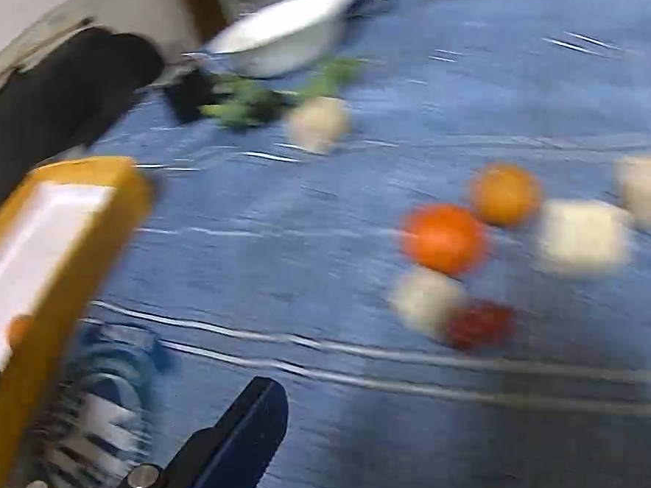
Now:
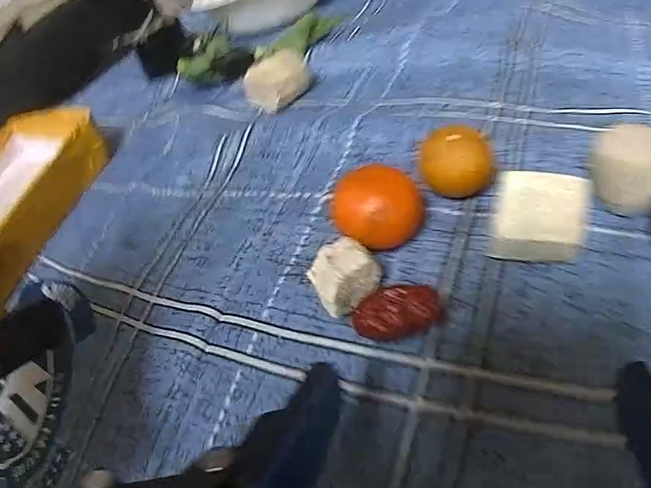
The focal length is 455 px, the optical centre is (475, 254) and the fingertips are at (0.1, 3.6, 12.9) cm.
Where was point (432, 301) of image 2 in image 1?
[502, 315]
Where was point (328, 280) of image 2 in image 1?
[412, 305]
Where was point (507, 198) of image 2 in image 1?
[551, 224]
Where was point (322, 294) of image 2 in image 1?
[408, 317]
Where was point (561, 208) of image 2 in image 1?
[598, 229]
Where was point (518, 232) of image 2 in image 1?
[565, 252]
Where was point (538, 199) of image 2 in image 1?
[579, 224]
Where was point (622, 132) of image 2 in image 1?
[640, 158]
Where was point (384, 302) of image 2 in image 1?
[464, 320]
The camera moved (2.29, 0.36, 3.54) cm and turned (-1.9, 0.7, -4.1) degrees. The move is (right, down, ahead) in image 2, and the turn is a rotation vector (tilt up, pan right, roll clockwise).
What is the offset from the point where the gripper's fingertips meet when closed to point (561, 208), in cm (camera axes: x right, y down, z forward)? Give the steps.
Match in image 1: (598, 229)
Lens distortion: too large to triangulate
Estimated depth ≈ 15.5 cm
Right of the camera = (x - centre x) * depth / focal length = (561 - 475) * 15.5 / 455 = 2.9 cm
Down from the camera = (y - centre y) * depth / focal length = (208 - 254) * 15.5 / 455 = -1.6 cm
Offset = (right, down, depth) - fingertips = (2.9, -1.6, 15.5) - (0.1, 3.6, 12.9) = (2.8, -5.2, 2.6) cm
Would the fingertips close on that exact spot? no
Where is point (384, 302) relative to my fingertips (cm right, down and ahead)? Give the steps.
Match in image 1: (464, 320)
Lens distortion: small
Without the rotation = (464, 320) rotated by (1.9, -0.7, 4.1) degrees = (454, 304)
Parallax in x = 454 - 384 = 70 px
Pixels from centre = 454 - 475 = -21 px
Depth = (focal length * move right - pixels from centre * move ahead) / parallax = (455 * 2.29 - (-21) * 3.54) / 70 = (1041.95 - (-74.34)) / 70 = 1116.29 / 70 = 15.9 cm
Right of the camera = (x - centre x) * depth / focal length = (384 - 475) * 15.9 / 455 = -3.2 cm
Down from the camera = (y - centre y) * depth / focal length = (302 - 254) * 15.9 / 455 = 1.7 cm
Offset = (right, down, depth) - fingertips = (-3.2, 1.7, 15.9) - (0.1, 3.6, 12.9) = (-3.3, -1.9, 3.0) cm
Would the fingertips close on that exact spot? no
